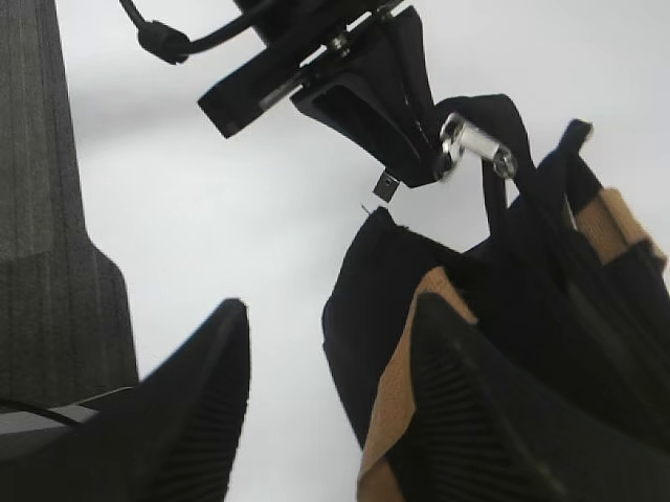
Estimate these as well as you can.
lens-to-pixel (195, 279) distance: 41 centimetres.
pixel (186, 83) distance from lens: 52 centimetres.
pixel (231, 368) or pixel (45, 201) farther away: Pixel (45, 201).
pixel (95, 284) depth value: 131 centimetres.
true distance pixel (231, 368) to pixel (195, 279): 33 centimetres.
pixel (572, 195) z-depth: 26 centimetres.
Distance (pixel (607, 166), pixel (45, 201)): 145 centimetres.
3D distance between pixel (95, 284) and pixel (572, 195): 129 centimetres.
